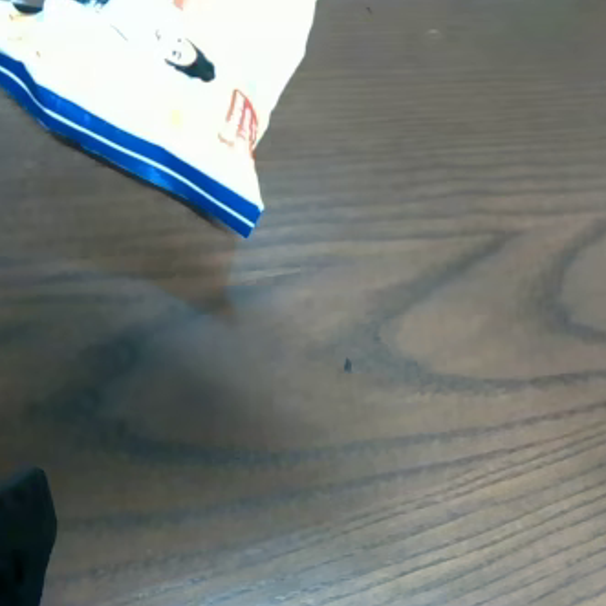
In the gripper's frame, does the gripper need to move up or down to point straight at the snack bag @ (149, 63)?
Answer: up
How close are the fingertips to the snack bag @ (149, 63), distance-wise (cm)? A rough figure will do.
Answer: 15 cm
